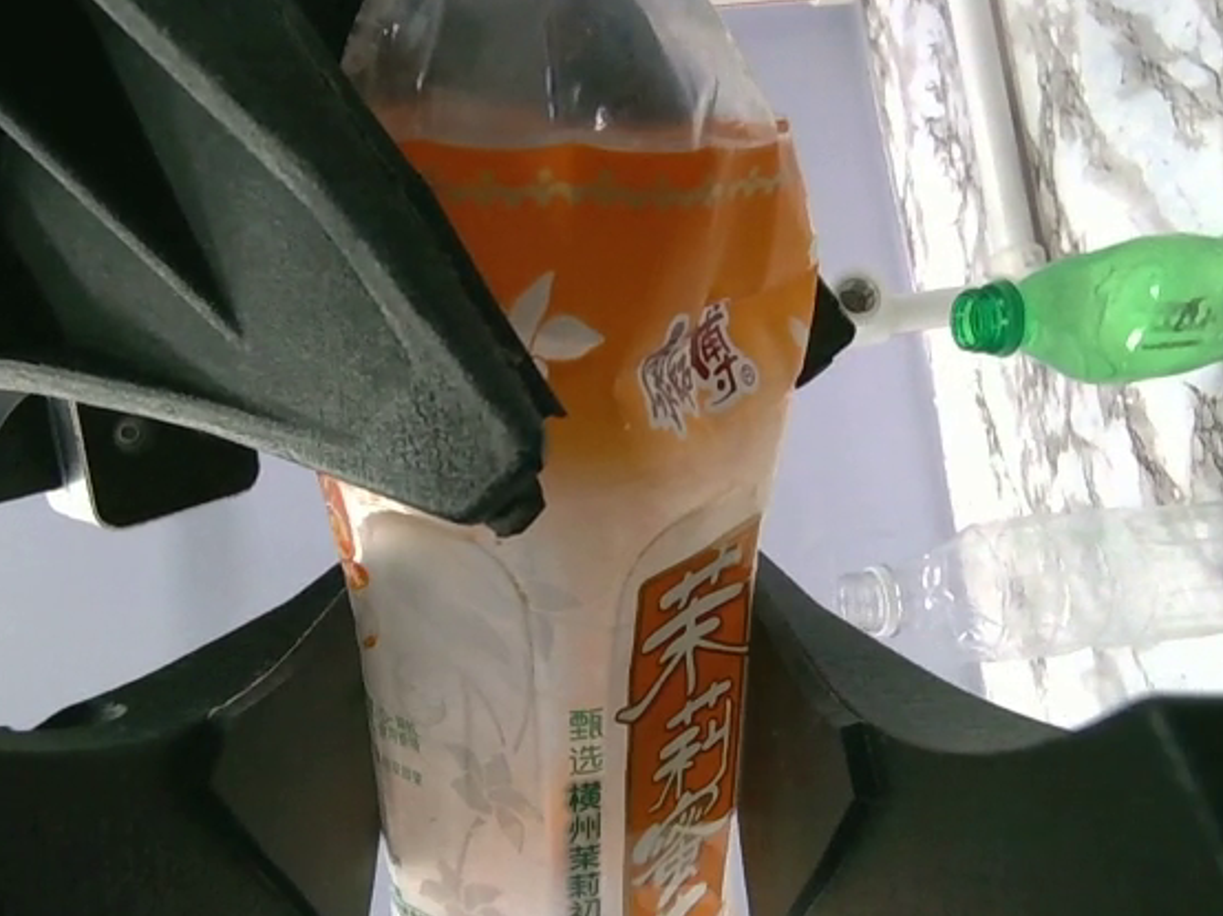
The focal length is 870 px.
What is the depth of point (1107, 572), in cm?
37.4
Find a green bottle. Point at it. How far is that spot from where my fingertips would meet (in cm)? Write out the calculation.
Where the fingertips would meet: pixel (566, 555), depth ≈ 14.9 cm
Green bottle: pixel (1144, 307), depth ≈ 34.0 cm
Forward = object depth − fingertip depth = 34.0 − 14.9 = 19.1 cm
Right of the fingertips ≈ 22.1 cm
Down from the fingertips ≈ -7.3 cm
Total distance = √(forward² + right² + down²) = √(19.1² + 22.1² + (-7.3)²) = 30.1 cm
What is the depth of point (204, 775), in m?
0.07
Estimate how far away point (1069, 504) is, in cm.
56.2
